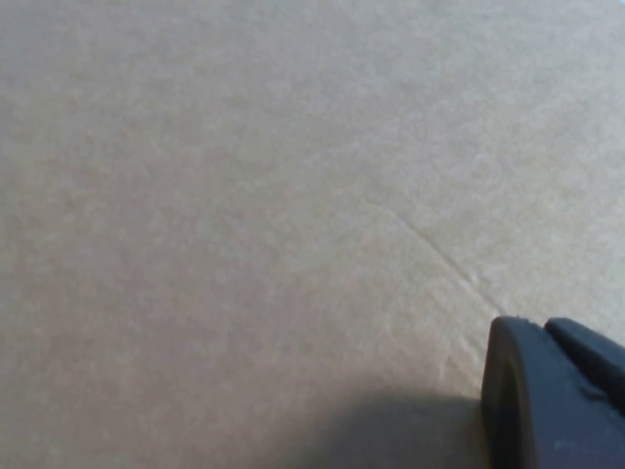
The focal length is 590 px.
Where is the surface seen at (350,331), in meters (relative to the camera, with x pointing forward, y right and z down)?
(0.139, 0.010, 0.021)

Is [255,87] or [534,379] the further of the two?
[255,87]

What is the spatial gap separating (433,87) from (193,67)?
3.10 inches

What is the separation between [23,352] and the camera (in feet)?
0.416

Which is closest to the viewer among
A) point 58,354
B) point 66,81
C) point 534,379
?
point 534,379

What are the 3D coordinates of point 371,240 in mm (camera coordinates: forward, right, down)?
(156, 17, 0)

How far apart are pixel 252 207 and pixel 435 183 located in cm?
5.4

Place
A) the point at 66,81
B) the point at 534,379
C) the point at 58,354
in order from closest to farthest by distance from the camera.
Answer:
the point at 534,379
the point at 58,354
the point at 66,81

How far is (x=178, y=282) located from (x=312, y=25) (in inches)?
4.57

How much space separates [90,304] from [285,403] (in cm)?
5.0

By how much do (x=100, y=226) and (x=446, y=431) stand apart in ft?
0.312

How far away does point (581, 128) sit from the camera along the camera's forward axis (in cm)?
19.7

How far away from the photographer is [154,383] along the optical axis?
0.126 m

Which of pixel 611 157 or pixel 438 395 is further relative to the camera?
pixel 611 157

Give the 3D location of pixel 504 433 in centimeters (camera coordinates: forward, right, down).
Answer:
(10.4, 3.5, 3.3)

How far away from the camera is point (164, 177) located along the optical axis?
6.29 inches

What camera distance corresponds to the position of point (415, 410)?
13.0 cm

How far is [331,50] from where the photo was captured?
0.667 feet

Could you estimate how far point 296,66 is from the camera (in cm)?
19.5

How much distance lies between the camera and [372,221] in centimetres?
15.9

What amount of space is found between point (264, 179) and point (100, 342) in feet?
0.201

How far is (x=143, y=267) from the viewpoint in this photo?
0.468 ft

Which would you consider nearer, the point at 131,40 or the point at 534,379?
the point at 534,379
